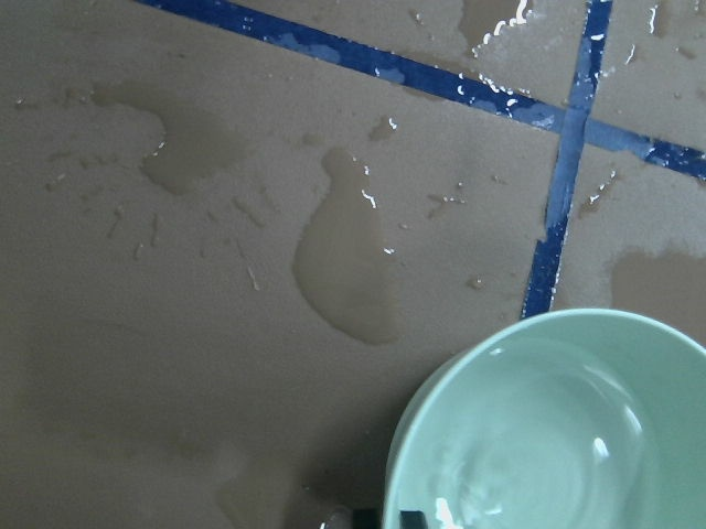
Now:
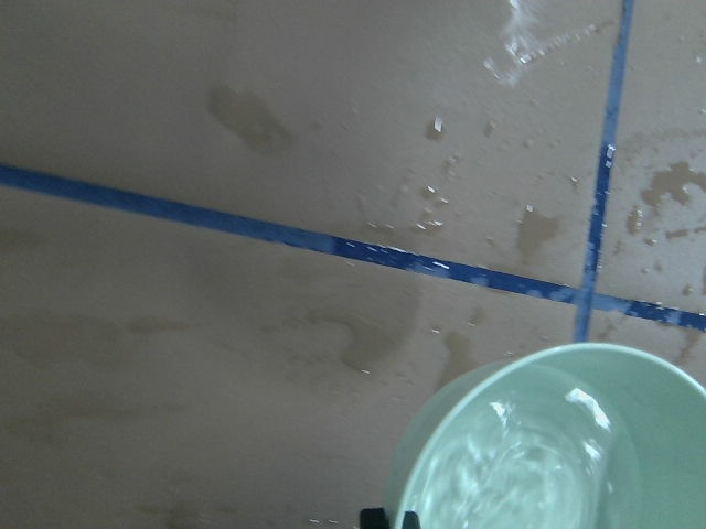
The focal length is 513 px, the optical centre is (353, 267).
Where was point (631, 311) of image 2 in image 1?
[654, 156]
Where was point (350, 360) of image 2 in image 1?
[155, 172]
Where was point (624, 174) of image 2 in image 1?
out of view
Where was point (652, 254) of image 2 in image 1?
[692, 71]
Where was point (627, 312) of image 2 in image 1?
[647, 157]
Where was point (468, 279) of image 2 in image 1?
[370, 70]
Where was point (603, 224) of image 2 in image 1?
[612, 15]
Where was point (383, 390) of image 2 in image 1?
[209, 229]
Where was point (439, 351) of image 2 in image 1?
[314, 177]
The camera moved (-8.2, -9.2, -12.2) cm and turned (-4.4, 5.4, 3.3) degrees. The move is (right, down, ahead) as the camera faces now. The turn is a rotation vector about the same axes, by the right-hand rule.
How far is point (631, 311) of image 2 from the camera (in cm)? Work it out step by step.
Match in image 1: (654, 156)
Lens distortion: small
Corrected for the turn = (654, 156) rotated by (4.4, -5.4, -3.3) degrees = (590, 105)
Shift in y = 105 − 311 = -206 px
Pixels from centre = 105 − 267 = -162 px
Depth = (focal length × move down − pixels from centre × move ahead) ÷ shift = (513 × (-9.2) − (-162) × (-12.2)) ÷ (-206) = (-4719.6 − 1976.4) ÷ (-206) = -6696 ÷ (-206) = 32.5 cm
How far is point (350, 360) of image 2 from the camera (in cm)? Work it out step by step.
Match in image 1: (155, 172)
Lens distortion: small
Corrected for the turn = (155, 172) rotated by (4.4, -5.4, -3.3) degrees = (86, 139)
Shift in x = 86 − 350 = -264 px
Pixels from centre = 86 − 353 = -267 px
Depth = (focal length × move right − pixels from centre × move ahead) ÷ shift = (513 × (-8.2) − (-267) × (-12.2)) ÷ (-264) = (-4206.6 − 3257.4) ÷ (-264) = -7464 ÷ (-264) = 28.3 cm
